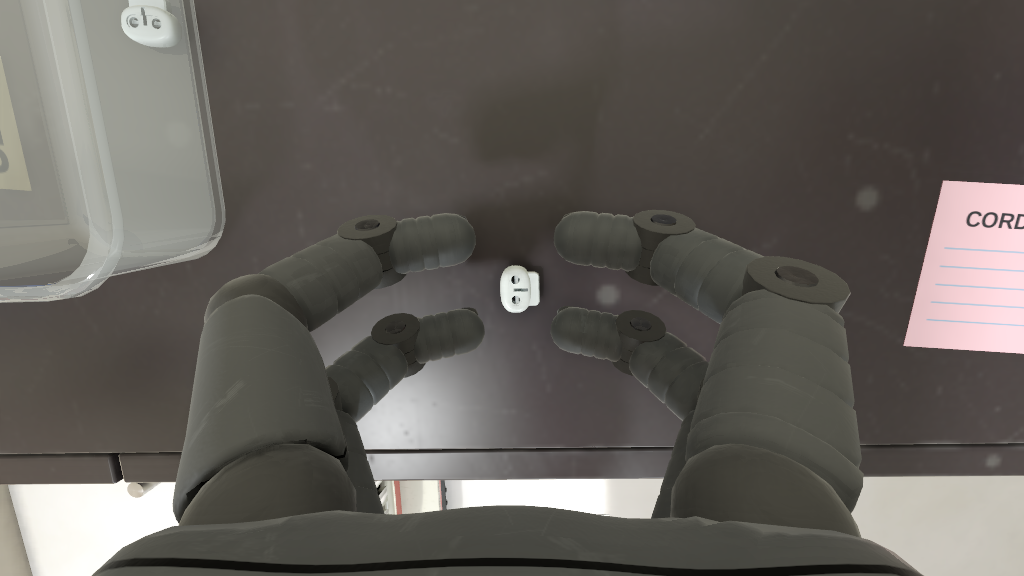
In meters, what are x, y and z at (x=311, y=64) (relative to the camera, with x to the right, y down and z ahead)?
(-0.088, -0.098, 0.160)

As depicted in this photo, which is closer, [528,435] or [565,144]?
[565,144]

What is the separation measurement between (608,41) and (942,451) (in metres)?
0.259

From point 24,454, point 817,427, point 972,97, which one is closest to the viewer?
point 817,427

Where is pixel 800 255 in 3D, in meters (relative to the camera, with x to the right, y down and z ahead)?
(0.133, -0.015, 0.167)

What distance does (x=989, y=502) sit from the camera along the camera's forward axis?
3.433 feet

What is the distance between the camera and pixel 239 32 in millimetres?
158

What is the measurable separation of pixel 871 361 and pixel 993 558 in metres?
1.725

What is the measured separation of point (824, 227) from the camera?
0.541 ft

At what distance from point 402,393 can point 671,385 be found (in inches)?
5.16

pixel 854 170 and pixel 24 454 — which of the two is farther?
pixel 24 454

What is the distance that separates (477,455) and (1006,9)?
0.303 meters

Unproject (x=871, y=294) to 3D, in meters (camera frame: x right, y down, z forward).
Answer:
(0.168, 0.003, 0.169)

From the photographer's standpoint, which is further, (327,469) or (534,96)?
(534,96)

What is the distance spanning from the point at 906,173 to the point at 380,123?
0.770 ft

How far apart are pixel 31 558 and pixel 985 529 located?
2.939 m

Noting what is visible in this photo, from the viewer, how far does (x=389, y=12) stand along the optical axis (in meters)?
0.155

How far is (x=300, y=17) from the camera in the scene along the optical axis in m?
0.157

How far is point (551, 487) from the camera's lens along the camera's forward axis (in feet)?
3.530

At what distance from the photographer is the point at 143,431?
0.190 meters

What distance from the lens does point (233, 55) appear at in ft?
0.524

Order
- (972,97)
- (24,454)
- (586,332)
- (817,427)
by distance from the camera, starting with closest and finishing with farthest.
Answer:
(817,427), (586,332), (972,97), (24,454)

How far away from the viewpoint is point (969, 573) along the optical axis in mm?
1085
